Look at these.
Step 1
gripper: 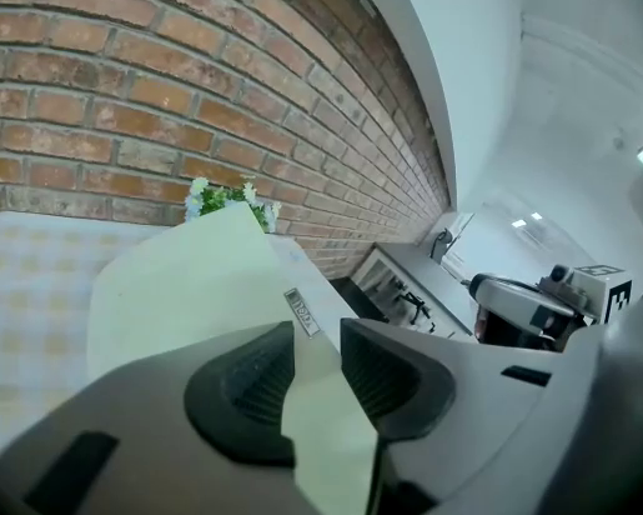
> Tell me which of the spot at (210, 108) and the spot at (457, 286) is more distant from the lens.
spot at (457, 286)
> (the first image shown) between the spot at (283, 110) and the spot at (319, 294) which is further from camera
spot at (319, 294)
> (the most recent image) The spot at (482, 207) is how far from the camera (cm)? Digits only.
274
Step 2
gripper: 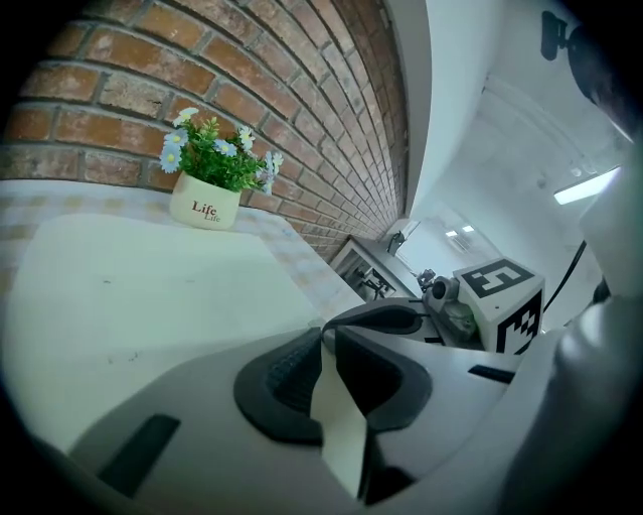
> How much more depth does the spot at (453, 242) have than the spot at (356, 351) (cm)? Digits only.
283
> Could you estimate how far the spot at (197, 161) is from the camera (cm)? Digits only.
16
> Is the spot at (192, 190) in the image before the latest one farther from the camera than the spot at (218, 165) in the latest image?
Yep.
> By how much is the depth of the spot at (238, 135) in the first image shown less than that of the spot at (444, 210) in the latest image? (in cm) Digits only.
210
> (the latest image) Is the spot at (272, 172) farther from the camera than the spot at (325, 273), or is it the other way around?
spot at (325, 273)
